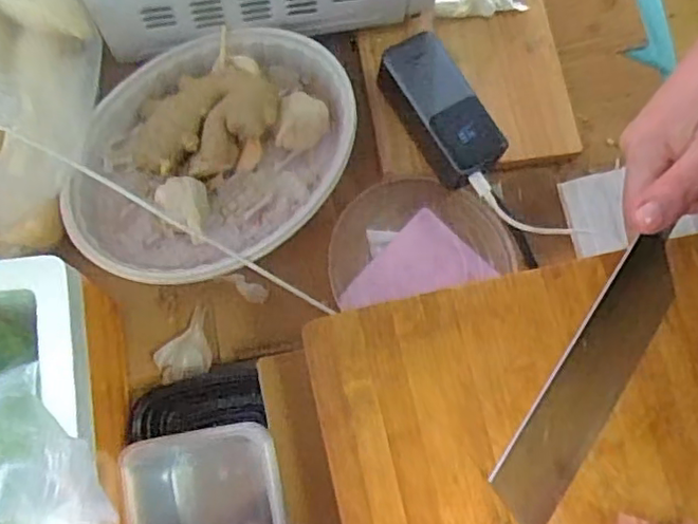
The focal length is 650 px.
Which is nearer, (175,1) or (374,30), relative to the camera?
(175,1)

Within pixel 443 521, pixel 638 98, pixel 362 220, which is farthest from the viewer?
pixel 638 98

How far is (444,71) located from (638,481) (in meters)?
0.355

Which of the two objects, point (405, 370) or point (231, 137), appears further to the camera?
point (231, 137)

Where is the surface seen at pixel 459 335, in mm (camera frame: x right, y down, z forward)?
(71, 47, 422)

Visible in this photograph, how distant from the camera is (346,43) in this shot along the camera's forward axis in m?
0.681

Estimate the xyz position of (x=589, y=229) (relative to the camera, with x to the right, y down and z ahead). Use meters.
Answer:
(0.226, -0.030, 0.613)

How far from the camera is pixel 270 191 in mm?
593

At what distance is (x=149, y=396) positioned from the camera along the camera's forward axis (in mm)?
513

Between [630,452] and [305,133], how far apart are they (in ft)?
1.173

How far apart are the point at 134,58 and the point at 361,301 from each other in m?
0.304

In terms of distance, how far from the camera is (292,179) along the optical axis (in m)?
0.596

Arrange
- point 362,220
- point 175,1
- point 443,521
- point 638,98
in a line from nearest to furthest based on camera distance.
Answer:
point 443,521
point 175,1
point 362,220
point 638,98

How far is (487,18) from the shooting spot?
2.114 ft

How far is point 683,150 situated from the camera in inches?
14.11

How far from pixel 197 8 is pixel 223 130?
3.99 inches

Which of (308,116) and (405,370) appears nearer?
(405,370)

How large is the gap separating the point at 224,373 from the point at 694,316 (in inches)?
13.63

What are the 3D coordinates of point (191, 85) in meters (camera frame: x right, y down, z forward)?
(-0.138, -0.156, 0.576)

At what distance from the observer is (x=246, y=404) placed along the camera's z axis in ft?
1.756

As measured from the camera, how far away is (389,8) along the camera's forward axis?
1.974 feet

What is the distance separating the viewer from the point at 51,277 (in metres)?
0.408
